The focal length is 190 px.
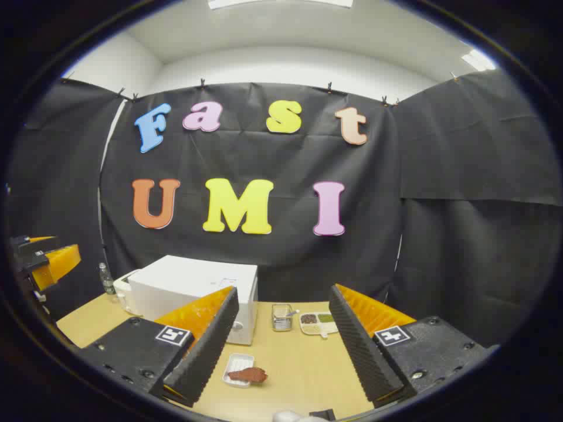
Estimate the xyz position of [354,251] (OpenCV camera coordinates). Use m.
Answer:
(0.402, 0.249, 0.961)

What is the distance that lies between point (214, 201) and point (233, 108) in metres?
0.638

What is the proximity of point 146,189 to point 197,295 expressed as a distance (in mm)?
810

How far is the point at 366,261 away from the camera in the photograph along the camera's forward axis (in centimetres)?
96.0

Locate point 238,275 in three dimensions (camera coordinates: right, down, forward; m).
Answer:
(-0.150, 0.253, 0.609)

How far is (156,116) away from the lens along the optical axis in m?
0.843

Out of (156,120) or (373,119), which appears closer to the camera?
(156,120)

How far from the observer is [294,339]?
52.6cm

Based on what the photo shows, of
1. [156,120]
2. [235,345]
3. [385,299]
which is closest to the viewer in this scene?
[235,345]

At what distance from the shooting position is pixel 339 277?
956mm

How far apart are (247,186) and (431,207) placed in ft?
3.197

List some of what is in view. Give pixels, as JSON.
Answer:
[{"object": "wooden table", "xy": [305, 363]}]

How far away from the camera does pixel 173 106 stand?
878 millimetres

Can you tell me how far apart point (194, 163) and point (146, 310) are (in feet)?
2.755

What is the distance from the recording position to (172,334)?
0.193 feet

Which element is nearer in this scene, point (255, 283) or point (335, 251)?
point (255, 283)

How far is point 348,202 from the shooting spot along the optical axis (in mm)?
955

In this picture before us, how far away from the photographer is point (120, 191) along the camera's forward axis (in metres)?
0.842
